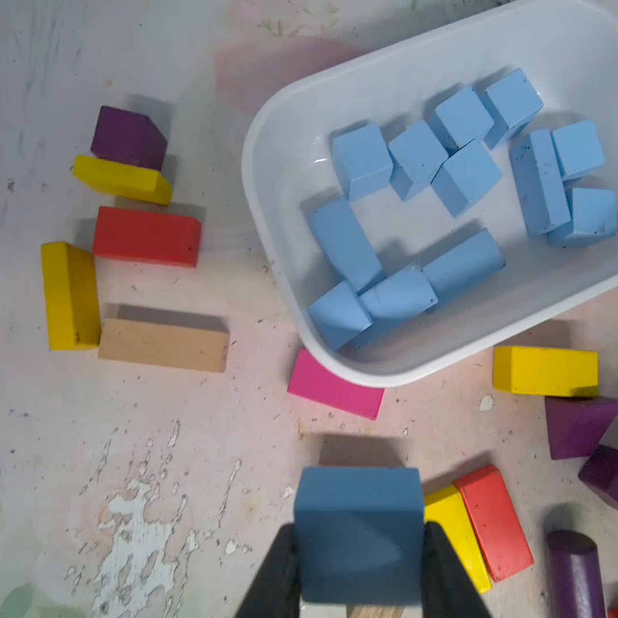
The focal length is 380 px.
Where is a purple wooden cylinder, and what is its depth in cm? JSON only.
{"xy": [572, 550], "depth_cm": 24.2}
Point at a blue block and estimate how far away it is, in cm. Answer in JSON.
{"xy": [358, 512], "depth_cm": 8.5}
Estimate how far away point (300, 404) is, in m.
0.256
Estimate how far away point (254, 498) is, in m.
0.248
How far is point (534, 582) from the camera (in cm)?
26.0
